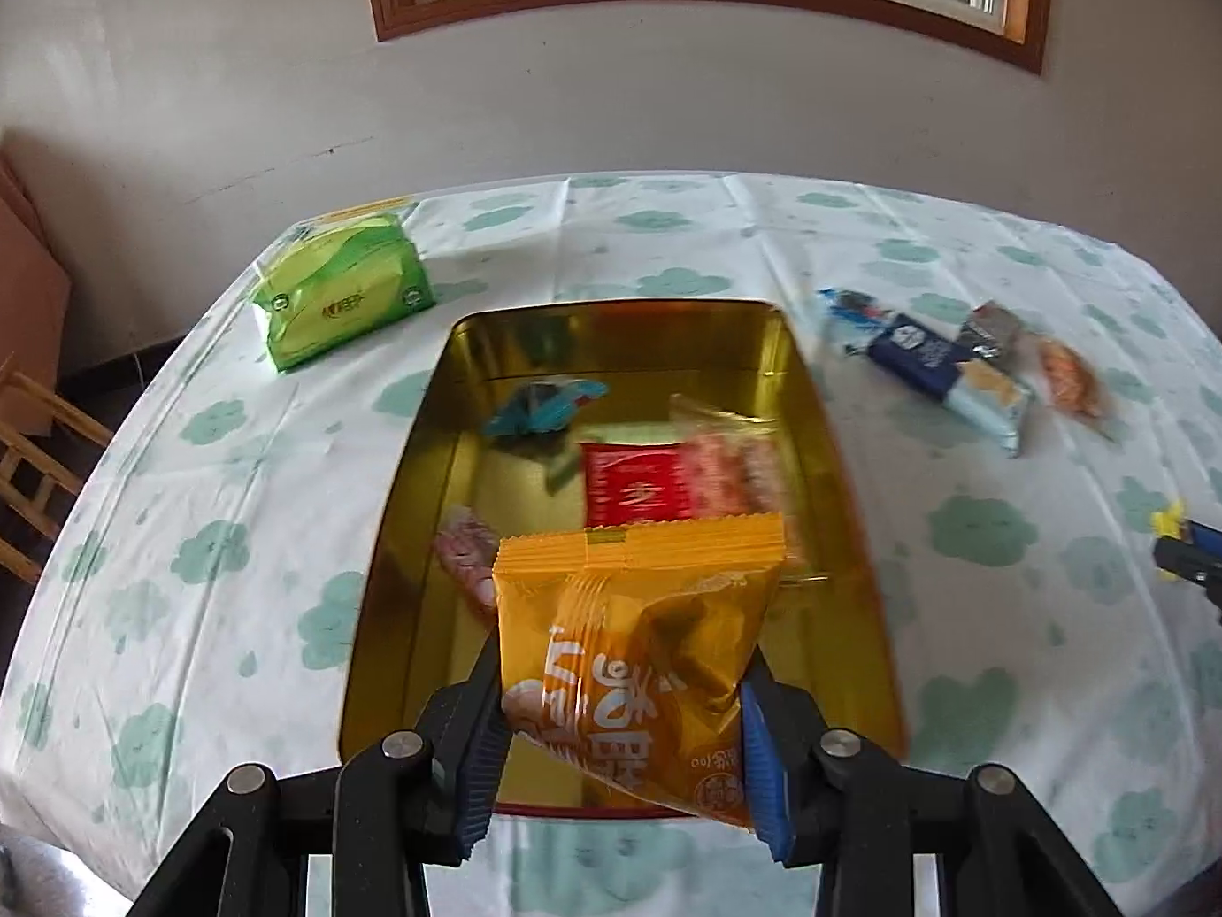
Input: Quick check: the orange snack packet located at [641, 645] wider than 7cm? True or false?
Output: false
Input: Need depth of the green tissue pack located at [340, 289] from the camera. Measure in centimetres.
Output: The green tissue pack located at [340, 289] sits about 33.2cm away.
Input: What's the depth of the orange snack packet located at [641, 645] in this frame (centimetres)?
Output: That's 9.1cm.
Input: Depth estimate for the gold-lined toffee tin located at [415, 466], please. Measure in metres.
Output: About 0.223m from the camera.
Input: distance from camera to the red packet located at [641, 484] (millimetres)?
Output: Approximately 245mm.
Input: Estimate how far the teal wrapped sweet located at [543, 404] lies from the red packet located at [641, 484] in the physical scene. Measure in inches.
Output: It comes to 2.5in.
